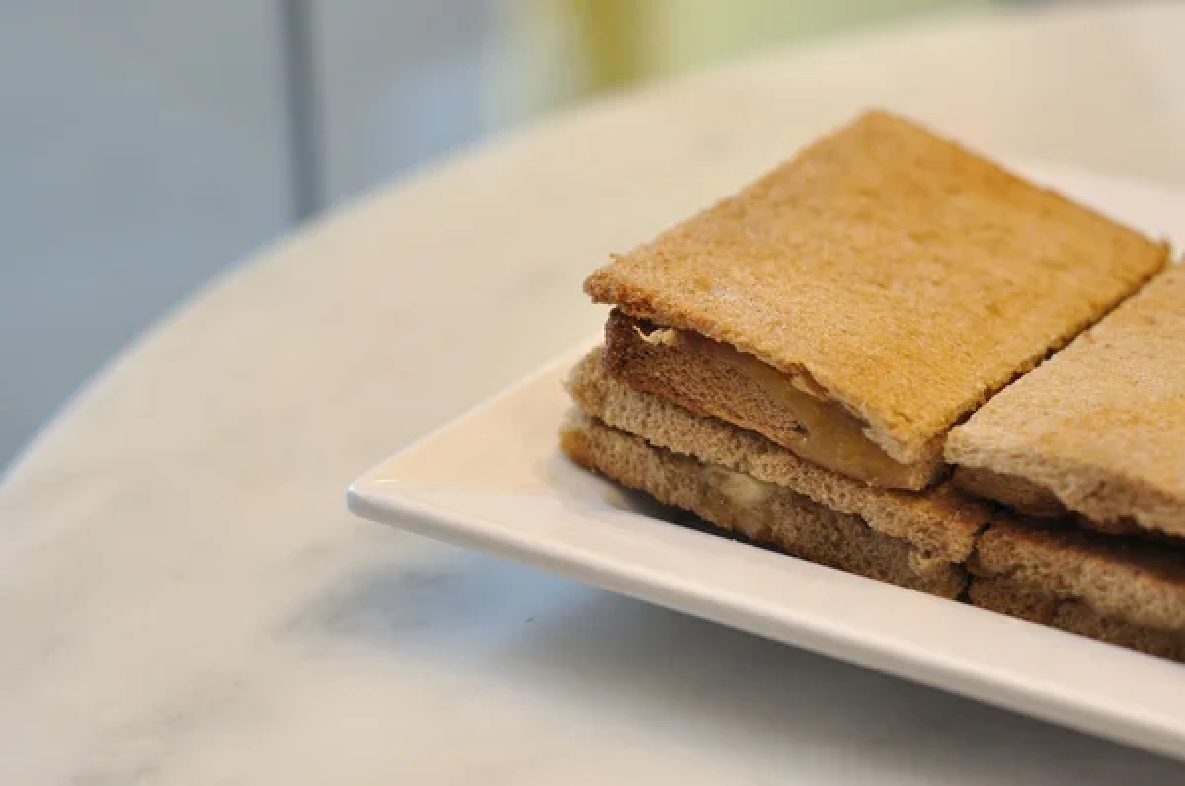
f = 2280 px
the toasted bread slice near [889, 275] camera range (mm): 335
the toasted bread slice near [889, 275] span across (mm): 49
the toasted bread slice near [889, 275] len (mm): 82
